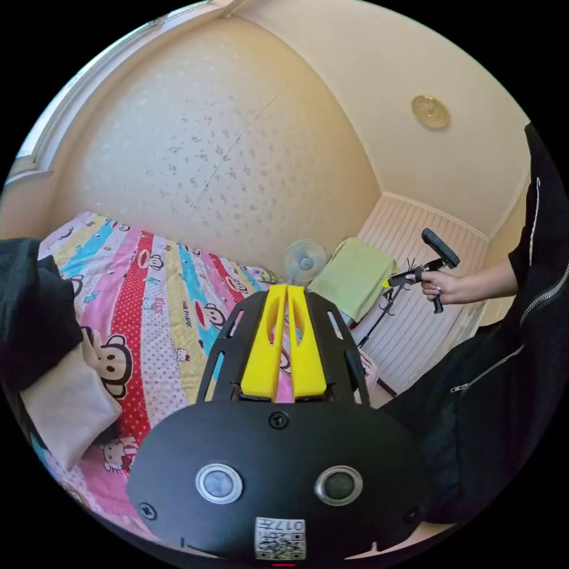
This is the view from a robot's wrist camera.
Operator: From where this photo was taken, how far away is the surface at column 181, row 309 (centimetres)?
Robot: Looks like 71.0 cm.
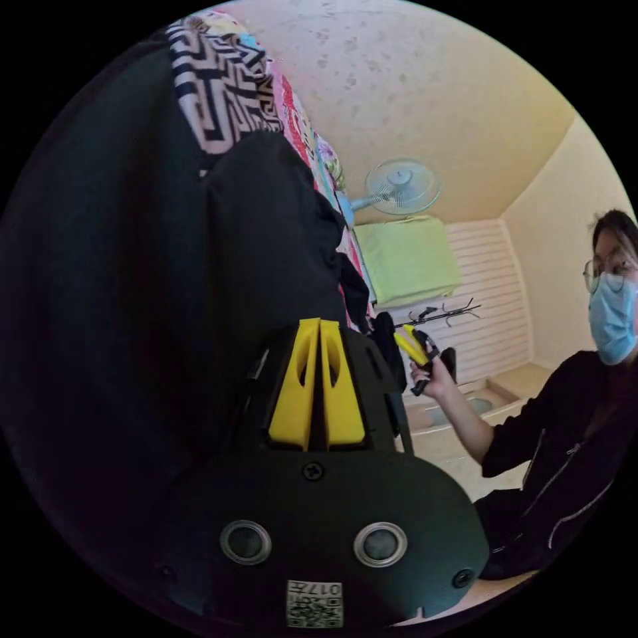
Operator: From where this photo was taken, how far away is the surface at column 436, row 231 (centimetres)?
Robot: Looks like 207.5 cm.
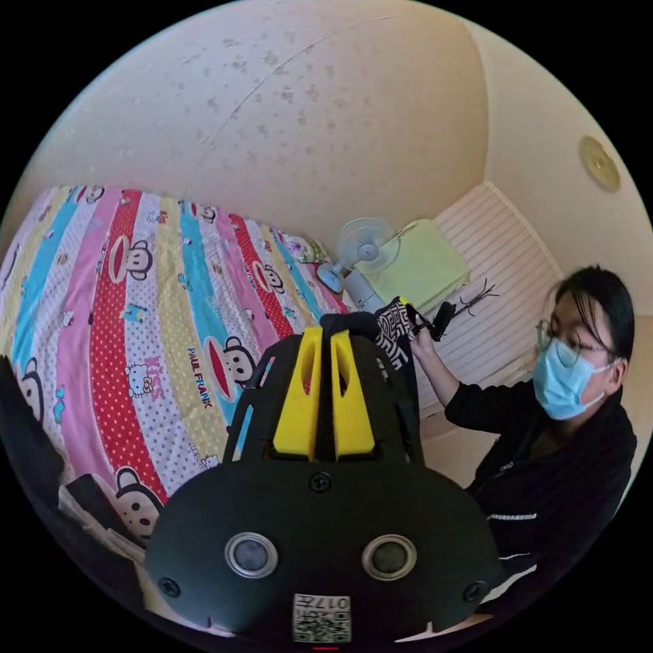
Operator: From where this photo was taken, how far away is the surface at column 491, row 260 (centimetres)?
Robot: Looks like 215.1 cm.
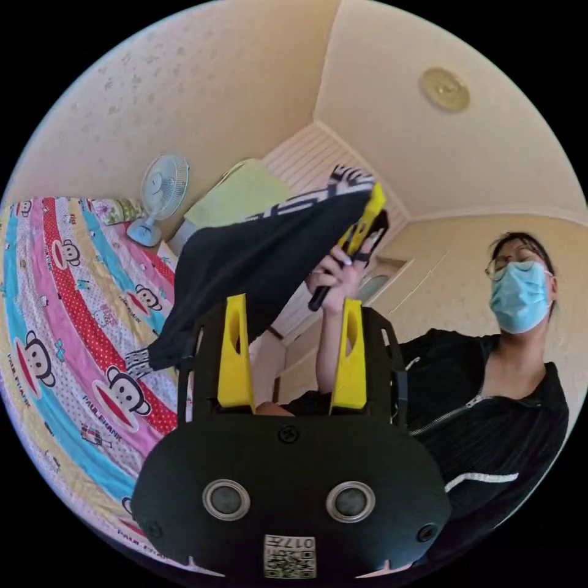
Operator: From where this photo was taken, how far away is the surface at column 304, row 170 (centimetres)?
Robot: Looks like 236.0 cm.
